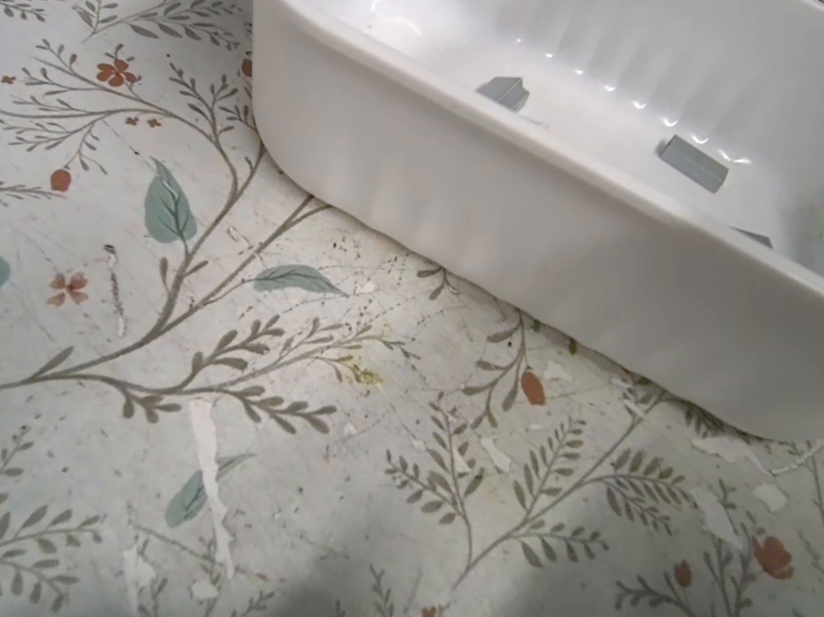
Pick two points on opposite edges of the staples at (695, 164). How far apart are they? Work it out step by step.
True span ≈ 2.9 cm
Edge pixels: (663, 143), (723, 182)
Apparent span = sqrt((723 - 663)^2 + (182 - 143)^2) = 72 px
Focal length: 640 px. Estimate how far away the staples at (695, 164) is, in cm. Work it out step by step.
Depth = focal length * true span / apparent span = 640 * 2.9 / 72 = 25.8 cm
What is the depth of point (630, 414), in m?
0.197
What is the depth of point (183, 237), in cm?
19.0
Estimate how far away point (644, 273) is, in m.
0.165
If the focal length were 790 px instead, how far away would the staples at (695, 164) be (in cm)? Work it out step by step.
Depth = focal length * true span / apparent span = 790 * 2.9 / 72 = 31.8 cm
